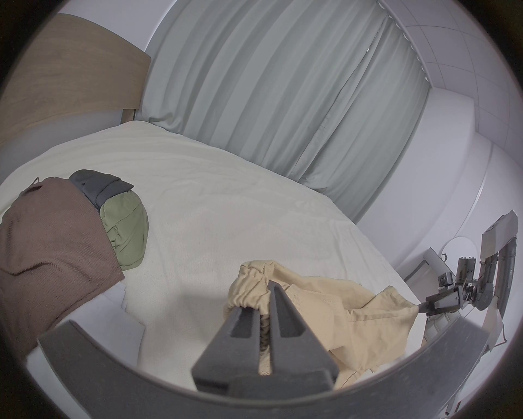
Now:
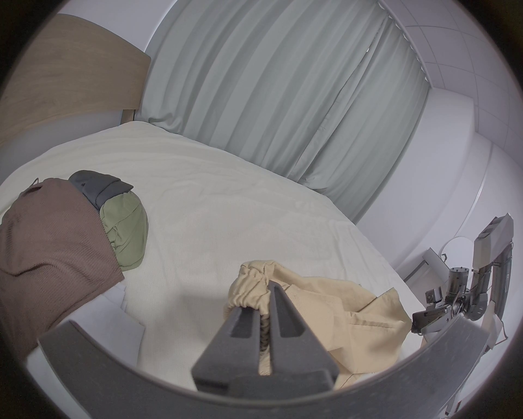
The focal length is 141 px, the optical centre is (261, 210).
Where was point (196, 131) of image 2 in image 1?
[196, 130]
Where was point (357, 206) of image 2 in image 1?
[357, 206]
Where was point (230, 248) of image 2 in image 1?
[231, 248]
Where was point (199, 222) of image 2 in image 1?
[199, 221]
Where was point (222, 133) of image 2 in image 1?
[222, 133]
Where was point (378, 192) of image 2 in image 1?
[378, 192]
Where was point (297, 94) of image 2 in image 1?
[297, 94]
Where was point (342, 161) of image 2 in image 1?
[342, 161]
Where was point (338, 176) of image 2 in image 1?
[338, 176]
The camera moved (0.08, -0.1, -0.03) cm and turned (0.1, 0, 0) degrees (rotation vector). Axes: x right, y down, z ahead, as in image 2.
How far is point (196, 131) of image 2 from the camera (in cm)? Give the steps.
Same point in image 1: (196, 130)
Lens distortion: too large to triangulate
Depth ≈ 92.7 cm
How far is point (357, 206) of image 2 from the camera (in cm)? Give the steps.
Same point in image 1: (357, 206)
Lens distortion: too large to triangulate
Depth ≈ 171.1 cm
